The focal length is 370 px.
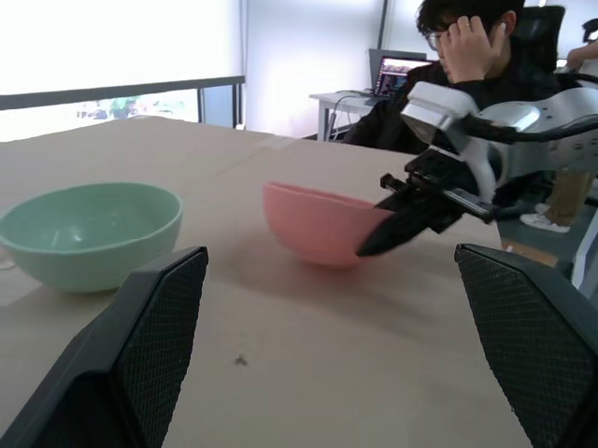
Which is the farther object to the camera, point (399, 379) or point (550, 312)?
point (399, 379)

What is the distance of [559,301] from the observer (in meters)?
0.067

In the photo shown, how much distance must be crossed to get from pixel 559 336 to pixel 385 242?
0.757 feet

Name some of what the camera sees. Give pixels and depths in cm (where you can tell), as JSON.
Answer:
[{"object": "green bowl", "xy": [90, 234], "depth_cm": 34.3}, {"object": "person", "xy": [448, 56], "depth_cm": 76.1}, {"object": "pink bowl", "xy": [318, 223]}]

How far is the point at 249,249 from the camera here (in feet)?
1.160

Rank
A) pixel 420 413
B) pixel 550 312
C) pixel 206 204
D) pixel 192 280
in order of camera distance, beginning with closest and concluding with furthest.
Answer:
1. pixel 550 312
2. pixel 192 280
3. pixel 420 413
4. pixel 206 204

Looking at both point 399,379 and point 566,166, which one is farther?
point 566,166

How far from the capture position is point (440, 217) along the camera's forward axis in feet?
0.968

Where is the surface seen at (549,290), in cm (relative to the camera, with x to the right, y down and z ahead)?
(4.8, 1.2, 6.9)

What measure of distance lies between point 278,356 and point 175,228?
13.5 cm

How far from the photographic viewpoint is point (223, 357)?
0.774 feet

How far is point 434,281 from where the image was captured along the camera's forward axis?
0.311 metres

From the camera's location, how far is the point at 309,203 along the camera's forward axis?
294 mm

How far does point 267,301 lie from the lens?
0.287m

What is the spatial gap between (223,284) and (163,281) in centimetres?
23.6

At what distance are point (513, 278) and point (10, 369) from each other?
0.912 feet

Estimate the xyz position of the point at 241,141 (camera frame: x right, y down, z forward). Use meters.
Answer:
(-0.119, -0.175, 0.762)

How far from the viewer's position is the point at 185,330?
3.39 inches
